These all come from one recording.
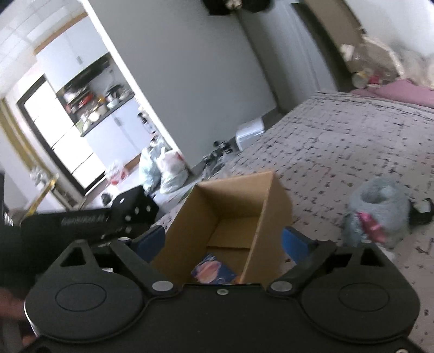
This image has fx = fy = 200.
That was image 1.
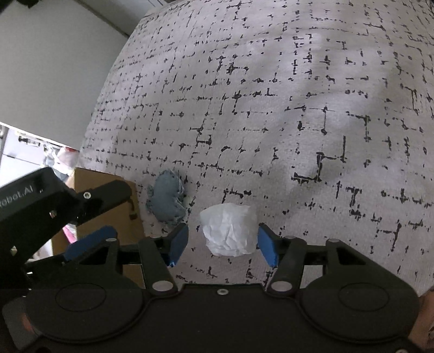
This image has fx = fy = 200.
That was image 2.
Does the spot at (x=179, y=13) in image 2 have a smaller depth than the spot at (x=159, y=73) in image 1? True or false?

True.

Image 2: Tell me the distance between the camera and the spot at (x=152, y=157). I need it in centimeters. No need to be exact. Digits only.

26

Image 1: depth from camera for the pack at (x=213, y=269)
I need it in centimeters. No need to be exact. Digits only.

28

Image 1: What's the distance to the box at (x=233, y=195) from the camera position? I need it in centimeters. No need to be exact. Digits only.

34

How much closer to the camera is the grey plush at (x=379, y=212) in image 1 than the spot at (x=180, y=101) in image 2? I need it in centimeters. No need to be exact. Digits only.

8

